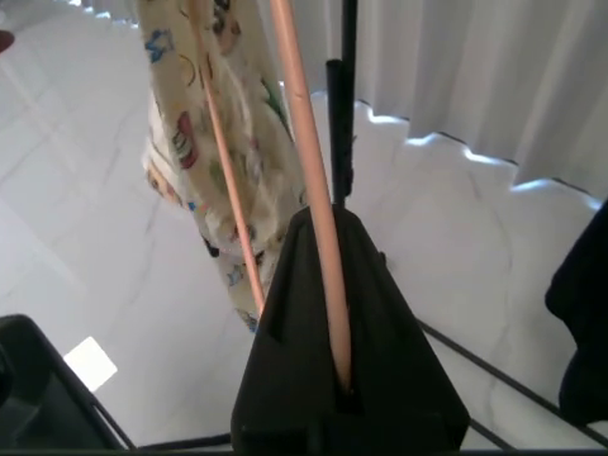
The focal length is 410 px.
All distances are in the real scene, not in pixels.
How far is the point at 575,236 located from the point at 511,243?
0.193 m

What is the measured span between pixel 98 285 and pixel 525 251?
4.381 feet

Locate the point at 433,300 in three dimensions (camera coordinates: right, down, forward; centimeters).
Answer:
(37.0, 20.8, 118.6)

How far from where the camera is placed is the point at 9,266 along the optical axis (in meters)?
1.362

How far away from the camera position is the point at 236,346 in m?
1.148

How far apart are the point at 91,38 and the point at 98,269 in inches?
63.46

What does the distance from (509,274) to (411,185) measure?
0.436 m

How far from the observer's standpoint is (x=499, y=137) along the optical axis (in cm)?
144.0

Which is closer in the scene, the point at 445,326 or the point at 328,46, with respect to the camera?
the point at 445,326

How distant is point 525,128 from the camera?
136.2 cm

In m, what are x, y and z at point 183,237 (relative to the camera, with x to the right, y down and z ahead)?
(-0.413, 0.032, 1.385)

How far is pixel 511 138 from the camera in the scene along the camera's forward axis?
1422 millimetres

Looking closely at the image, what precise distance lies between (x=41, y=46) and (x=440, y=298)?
2.504 meters

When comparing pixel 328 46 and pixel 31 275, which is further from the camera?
pixel 328 46

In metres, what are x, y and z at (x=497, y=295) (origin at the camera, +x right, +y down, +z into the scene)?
(0.545, 0.192, 1.175)

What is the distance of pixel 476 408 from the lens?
101.2cm

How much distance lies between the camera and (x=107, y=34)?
2.275 metres

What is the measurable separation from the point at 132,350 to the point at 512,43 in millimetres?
1396

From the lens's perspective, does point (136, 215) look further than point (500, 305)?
Yes

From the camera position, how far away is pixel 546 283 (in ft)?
3.886

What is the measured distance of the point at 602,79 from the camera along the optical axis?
1123 millimetres
